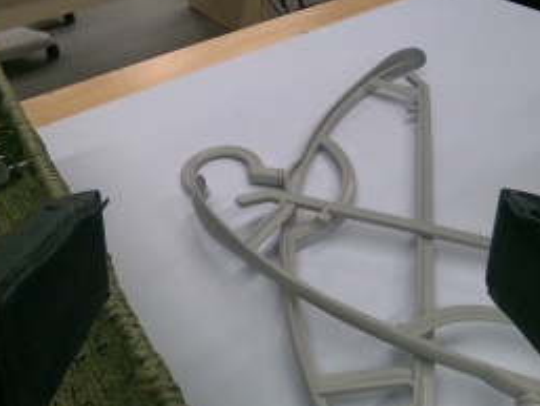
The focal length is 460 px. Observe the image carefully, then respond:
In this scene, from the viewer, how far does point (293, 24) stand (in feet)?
1.986

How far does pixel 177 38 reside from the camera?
1879mm

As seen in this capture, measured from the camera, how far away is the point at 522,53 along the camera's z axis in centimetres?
50.3

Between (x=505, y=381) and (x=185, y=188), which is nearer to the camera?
(x=505, y=381)

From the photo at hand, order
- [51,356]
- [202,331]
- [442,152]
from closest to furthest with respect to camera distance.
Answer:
[51,356]
[202,331]
[442,152]

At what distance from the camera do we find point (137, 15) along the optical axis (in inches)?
80.75

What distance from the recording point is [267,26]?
0.604 meters

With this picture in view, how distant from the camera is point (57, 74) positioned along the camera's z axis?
5.485 ft

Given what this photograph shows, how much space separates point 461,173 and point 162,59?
1.192ft

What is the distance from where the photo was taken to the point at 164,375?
123mm

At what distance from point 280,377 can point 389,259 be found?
107 millimetres

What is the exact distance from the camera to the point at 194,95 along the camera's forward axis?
44.4cm

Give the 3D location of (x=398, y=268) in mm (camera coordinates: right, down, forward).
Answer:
(81, 41, 297)

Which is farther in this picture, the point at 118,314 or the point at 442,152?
the point at 442,152

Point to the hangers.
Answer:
(299, 207)

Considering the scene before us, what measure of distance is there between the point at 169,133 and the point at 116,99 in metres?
0.116

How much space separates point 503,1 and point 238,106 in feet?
1.397

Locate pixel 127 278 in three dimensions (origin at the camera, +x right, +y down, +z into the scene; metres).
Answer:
(-0.092, 0.048, 0.290)
